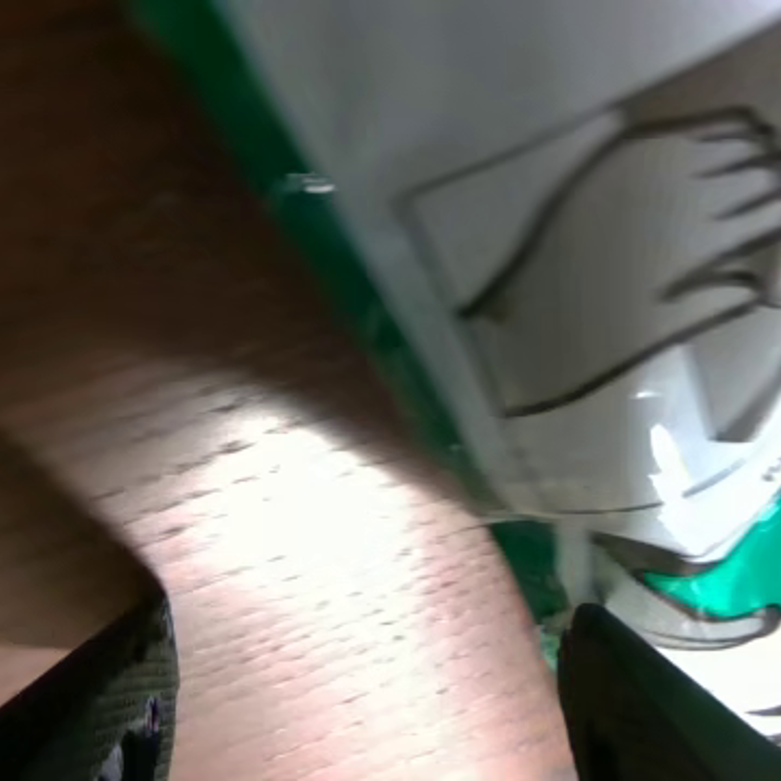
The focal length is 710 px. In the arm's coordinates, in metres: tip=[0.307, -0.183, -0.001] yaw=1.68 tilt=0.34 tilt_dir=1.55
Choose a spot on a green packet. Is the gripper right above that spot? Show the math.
Green packet: pixel (630, 205)
Going straight down, the gripper lands at: (345, 591)
Error right in the picture ≈ 0.019 m
Error up in the picture ≈ 0.060 m
Picture right, in the arm's axes = (cos(yaw), sin(yaw)) = (cos(1.68), sin(1.68)) = (-0.109, 0.994)
Picture up, in the arm's axes = (-sin(yaw), cos(yaw)) = (-0.994, -0.109)
Move = error right × picture right + error up × picture up = 0.019 × (-0.109, 0.994) + 0.060 × (-0.994, -0.109) = (-0.062, 0.012) m
Goal = tip + move = (0.307, -0.183) + (-0.062, 0.012) = (0.245, -0.171) m
Distance to move = √((-0.062)² + 0.012²) = 0.063 m
Lined up (within 0.02 m)? 0.063 ≥ 0.02, so no
